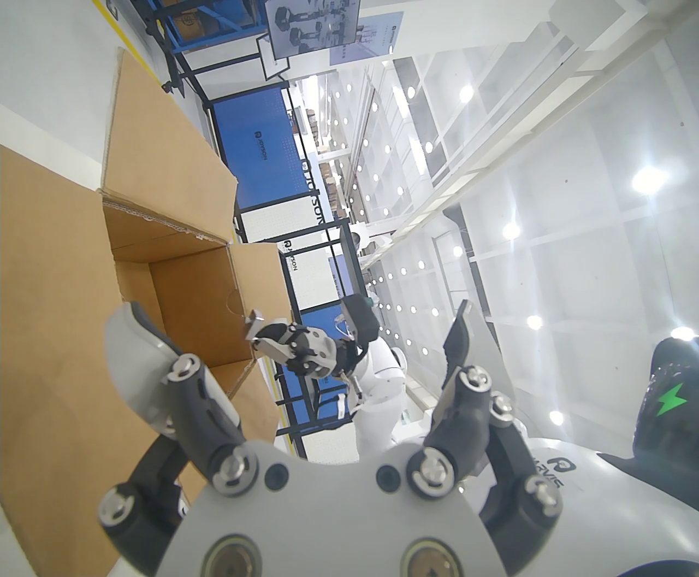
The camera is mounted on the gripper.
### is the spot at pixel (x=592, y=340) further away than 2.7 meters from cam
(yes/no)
Yes

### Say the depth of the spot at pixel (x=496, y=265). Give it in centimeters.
473.5 centimeters

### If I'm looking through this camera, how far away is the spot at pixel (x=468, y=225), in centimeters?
515.7 centimeters

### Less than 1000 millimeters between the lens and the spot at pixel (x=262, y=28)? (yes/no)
No

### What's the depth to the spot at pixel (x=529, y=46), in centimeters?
311.3 centimeters

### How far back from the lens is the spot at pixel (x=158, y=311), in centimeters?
47.1 centimeters

